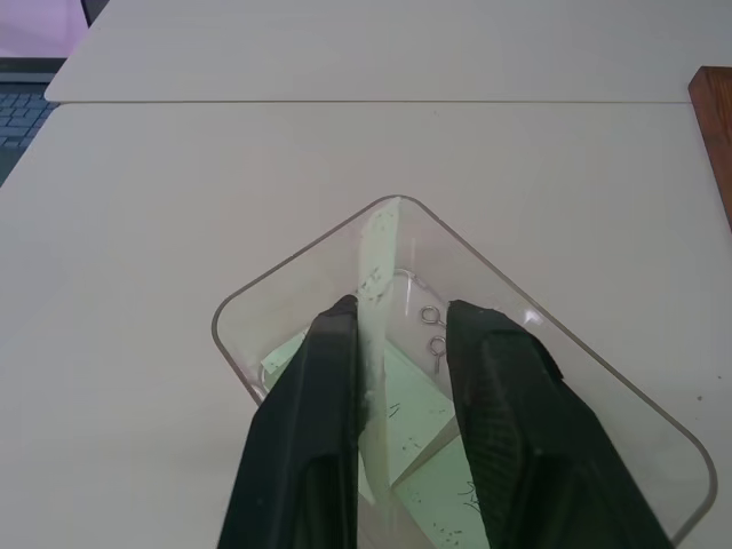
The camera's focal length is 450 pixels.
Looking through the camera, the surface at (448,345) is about 9 centimeters away.
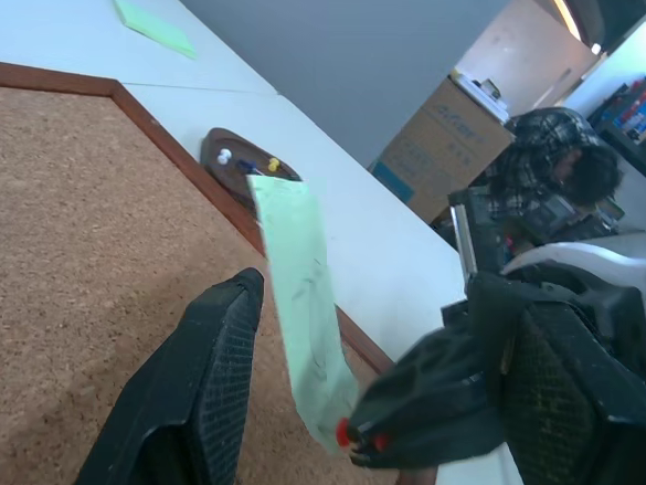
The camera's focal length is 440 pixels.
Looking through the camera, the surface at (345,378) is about 14 centimeters away.
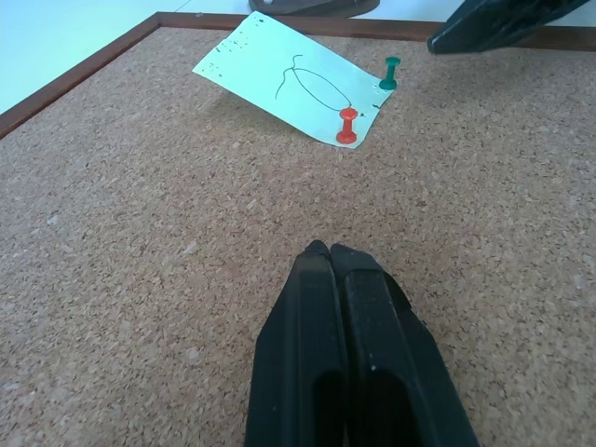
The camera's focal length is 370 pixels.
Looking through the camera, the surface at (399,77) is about 17 centimeters away.
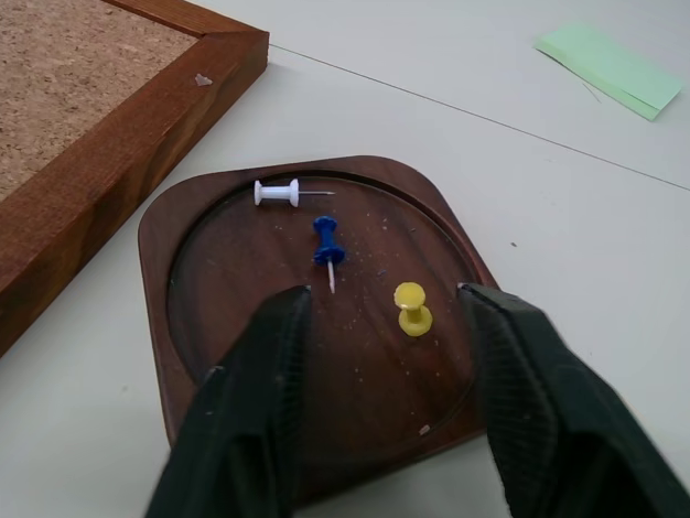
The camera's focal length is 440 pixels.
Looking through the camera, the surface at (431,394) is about 11 centimeters away.
